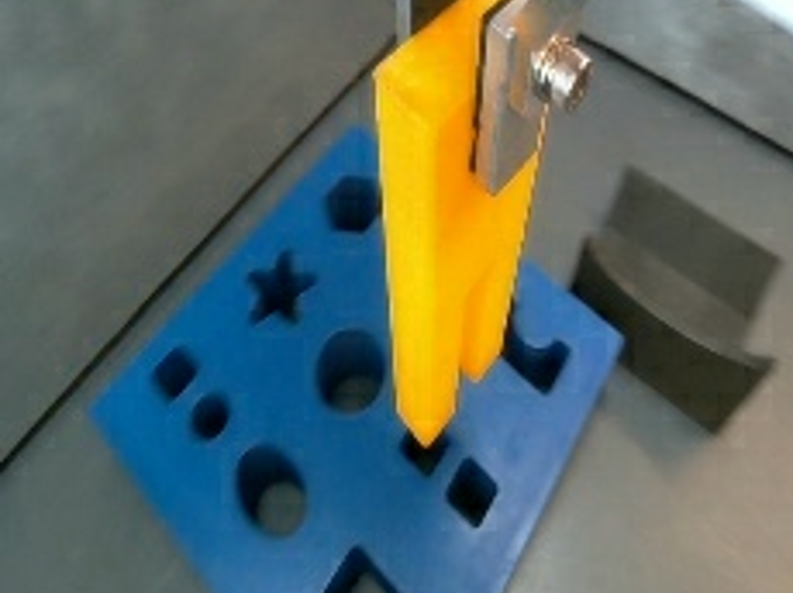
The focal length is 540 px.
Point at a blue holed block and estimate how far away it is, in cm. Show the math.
Position in the image: (243, 422)
Opposite edges: (190, 300), (515, 556)
Apparent size = sqrt((515 - 190)^2 + (556 - 300)^2) = 414 px
True size ≈ 22.7 cm
Depth = focal length * true size / apparent size = 540 * 22.7 / 414 = 29.6 cm
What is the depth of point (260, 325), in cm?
33.6
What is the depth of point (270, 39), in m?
0.45
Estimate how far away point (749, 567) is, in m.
0.32
